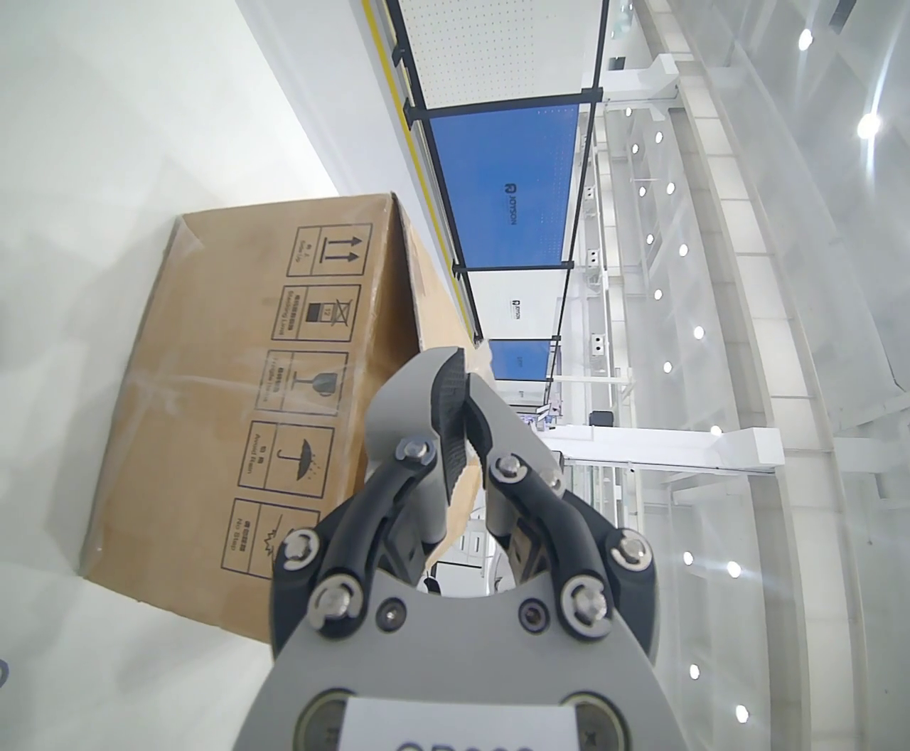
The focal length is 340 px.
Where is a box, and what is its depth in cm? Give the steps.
Pixel: (282, 313)
Endpoints: (208, 622), (357, 197)
Apparent span = sqrt((357 - 208)^2 + (622 - 197)^2) = 450 px
True span ≈ 23.6 cm
Depth = focal length * true span / apparent span = 340 * 23.6 / 450 = 17.8 cm
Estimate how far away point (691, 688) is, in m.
4.47
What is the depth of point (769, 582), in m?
3.96
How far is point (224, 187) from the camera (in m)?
0.26
